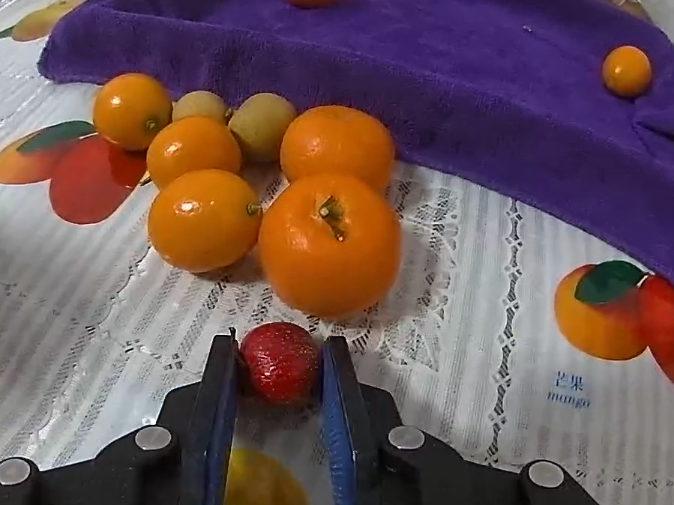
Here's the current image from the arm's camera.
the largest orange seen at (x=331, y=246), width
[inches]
roughly 1.5 in
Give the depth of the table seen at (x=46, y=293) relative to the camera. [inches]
roughly 5.7 in
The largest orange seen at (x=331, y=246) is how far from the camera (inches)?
roughly 4.6 in
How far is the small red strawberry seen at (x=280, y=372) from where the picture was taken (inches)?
roughly 4.3 in
